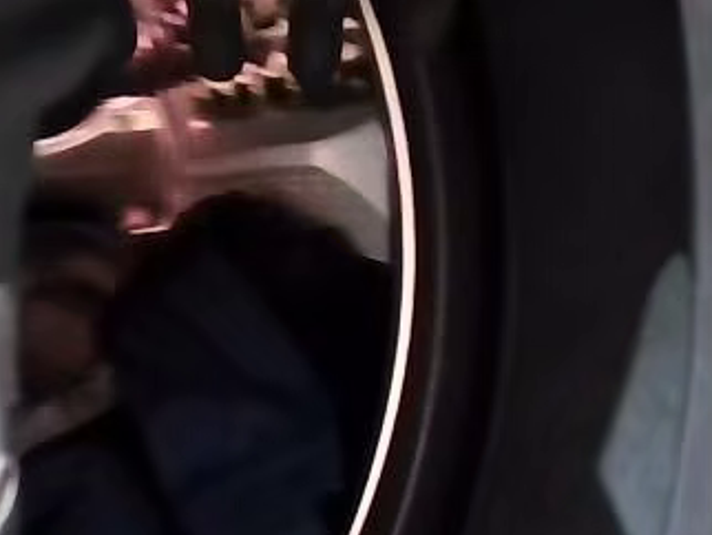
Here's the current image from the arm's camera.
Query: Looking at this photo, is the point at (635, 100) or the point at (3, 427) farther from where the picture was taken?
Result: the point at (635, 100)
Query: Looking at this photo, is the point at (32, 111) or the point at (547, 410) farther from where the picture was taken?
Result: the point at (547, 410)
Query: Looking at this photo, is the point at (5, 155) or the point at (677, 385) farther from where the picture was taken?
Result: the point at (677, 385)
